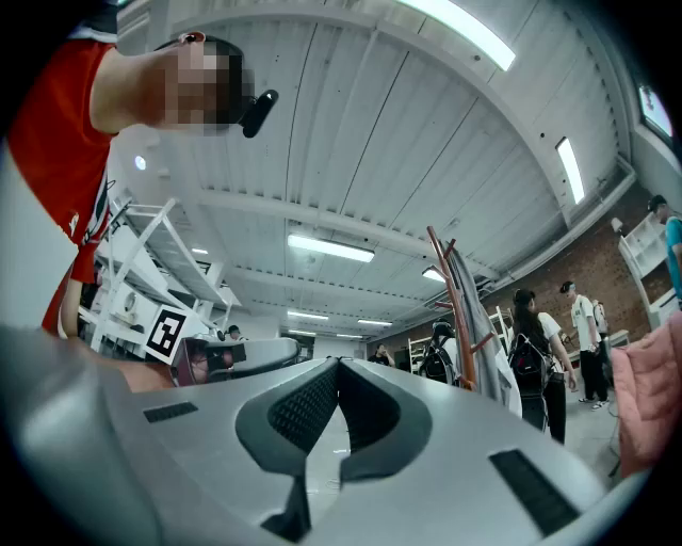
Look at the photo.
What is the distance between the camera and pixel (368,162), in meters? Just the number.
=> 1.49
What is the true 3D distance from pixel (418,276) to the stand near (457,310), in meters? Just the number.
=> 3.07
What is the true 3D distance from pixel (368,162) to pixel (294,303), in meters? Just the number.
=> 4.03
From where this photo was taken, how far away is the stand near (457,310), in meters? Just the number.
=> 0.51
